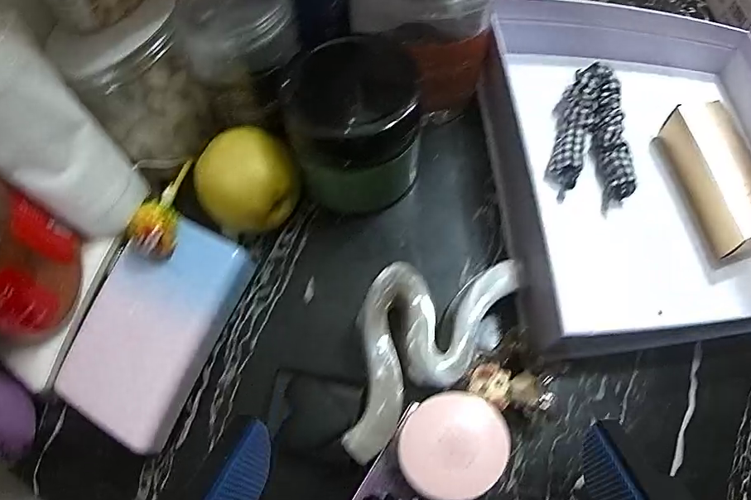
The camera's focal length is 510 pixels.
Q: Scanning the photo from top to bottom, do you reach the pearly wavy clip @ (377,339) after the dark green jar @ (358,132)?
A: yes
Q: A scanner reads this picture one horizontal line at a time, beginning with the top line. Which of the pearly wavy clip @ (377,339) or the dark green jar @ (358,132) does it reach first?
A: the dark green jar
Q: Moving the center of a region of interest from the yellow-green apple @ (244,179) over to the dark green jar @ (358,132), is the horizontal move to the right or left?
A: right
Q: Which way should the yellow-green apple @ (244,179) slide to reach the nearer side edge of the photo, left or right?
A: left
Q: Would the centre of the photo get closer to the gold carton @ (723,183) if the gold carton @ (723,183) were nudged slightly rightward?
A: no
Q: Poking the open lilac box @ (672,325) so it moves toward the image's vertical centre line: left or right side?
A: right
